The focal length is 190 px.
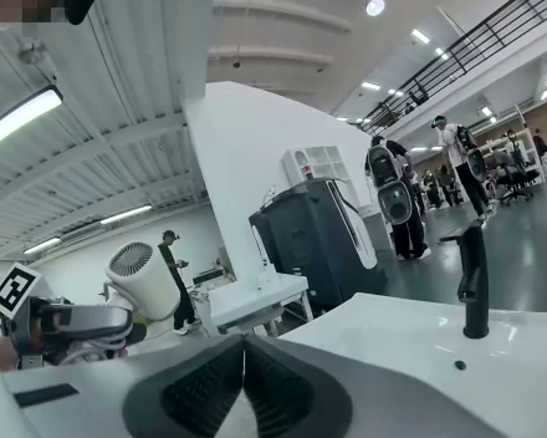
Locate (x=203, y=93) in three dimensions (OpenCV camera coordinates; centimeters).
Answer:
(-67.5, -130.1, 168.9)

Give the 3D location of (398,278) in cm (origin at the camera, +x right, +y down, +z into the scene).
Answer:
(116.4, 50.9, 154.5)

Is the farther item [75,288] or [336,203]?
[75,288]

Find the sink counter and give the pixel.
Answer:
(524,365)

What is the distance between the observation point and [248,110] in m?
2.938

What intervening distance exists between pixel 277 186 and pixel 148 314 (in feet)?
8.648

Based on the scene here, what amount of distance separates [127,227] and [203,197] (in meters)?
2.013

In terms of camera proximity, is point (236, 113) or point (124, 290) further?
point (236, 113)

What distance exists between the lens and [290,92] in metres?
6.756

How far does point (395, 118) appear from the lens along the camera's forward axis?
17.182ft

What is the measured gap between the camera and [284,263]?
1572mm

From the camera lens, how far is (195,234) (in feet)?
14.051

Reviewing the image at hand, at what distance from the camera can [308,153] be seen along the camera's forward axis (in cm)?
284.2

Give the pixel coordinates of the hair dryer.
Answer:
[142,280]

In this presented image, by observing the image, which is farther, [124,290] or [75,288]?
[75,288]

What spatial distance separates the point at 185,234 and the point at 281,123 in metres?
3.187

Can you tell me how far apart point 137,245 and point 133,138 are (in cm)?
241.2

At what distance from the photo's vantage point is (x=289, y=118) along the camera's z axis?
3.181 meters

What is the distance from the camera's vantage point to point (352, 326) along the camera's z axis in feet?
1.279
